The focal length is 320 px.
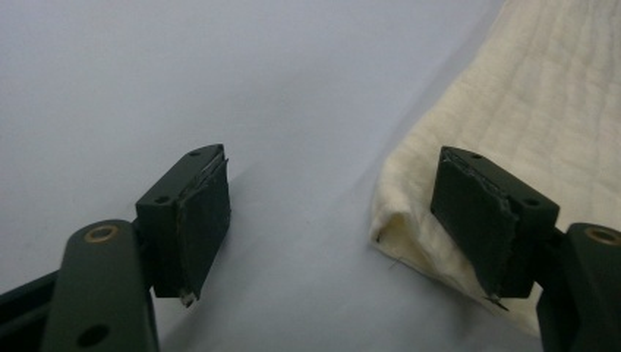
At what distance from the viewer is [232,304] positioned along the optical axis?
0.299 ft

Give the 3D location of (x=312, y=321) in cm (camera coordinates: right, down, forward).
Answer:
(0.1, 4.2, 9.0)

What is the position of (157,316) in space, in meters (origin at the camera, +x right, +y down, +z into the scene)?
(-0.043, 0.040, 0.089)

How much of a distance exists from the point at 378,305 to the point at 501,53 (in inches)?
4.76

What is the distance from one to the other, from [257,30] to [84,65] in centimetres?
7.4

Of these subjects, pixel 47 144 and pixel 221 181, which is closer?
pixel 221 181

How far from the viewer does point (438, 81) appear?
132 millimetres

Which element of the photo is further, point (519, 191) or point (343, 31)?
point (343, 31)

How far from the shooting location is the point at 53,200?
0.337 feet

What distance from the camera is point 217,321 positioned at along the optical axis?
89mm

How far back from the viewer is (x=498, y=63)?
0.14 m

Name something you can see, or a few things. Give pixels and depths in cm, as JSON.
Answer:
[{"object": "towel", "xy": [527, 110], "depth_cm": 12.6}]

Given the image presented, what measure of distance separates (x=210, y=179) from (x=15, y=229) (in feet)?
0.23

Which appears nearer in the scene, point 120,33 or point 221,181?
point 221,181

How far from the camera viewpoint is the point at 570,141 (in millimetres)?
120

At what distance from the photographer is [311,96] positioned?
5.00 inches

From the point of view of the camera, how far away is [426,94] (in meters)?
0.13

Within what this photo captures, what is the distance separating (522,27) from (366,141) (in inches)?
3.95
